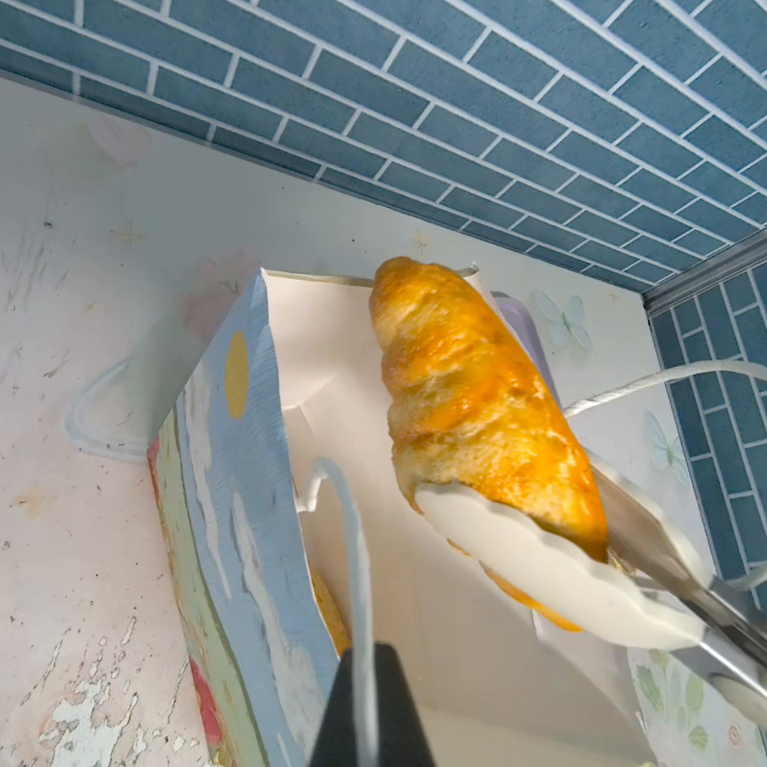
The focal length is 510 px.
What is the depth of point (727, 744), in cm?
61.0
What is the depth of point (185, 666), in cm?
35.7
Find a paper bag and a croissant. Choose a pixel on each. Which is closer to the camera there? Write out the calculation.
Paper bag: pixel (227, 447), depth: about 19.6 cm
Croissant: pixel (478, 422), depth: about 15.1 cm
Compare the depths: 15.1 < 19.6
Closer: croissant
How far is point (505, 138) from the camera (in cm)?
55.6
